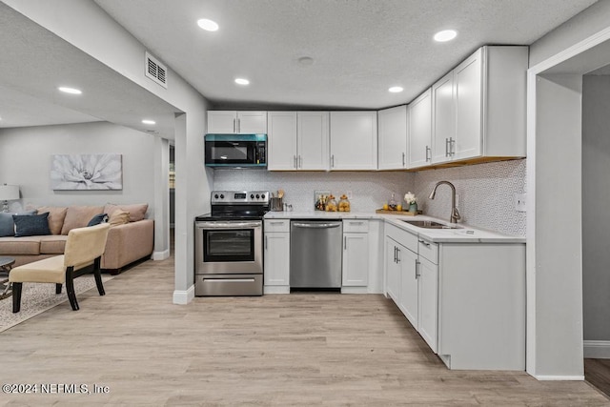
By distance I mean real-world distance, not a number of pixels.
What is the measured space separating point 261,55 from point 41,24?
4.67 feet

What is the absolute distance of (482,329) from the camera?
2.06 metres

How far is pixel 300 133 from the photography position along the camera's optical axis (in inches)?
149

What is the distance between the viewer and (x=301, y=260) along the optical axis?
138 inches

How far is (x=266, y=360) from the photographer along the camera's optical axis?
7.05 ft

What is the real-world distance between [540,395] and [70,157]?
7133mm

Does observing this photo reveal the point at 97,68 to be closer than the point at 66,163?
Yes

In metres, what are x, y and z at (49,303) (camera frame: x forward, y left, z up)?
(3.16, 2.78, -1.09)

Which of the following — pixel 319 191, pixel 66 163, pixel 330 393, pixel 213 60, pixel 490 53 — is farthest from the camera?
pixel 66 163

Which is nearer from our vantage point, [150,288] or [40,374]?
[40,374]

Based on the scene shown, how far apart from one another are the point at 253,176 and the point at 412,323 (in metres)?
2.70

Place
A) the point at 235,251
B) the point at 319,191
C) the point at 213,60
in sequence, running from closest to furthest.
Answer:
the point at 213,60 < the point at 235,251 < the point at 319,191

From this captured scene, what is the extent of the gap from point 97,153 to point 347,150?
15.3ft

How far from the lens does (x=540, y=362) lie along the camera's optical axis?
198 centimetres

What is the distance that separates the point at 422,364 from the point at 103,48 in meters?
3.10

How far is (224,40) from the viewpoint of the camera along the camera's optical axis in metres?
2.21

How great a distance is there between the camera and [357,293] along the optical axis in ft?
11.6

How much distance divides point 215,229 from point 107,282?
75.2 inches

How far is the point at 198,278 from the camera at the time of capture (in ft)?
11.1

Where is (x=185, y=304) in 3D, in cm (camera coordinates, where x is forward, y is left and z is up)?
(319, 131, -111)

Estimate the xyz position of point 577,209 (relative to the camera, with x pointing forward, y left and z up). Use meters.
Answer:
(1.99, -1.86, -0.04)

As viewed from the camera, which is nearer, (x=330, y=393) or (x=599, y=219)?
(x=330, y=393)

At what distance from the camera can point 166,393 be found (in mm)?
1803
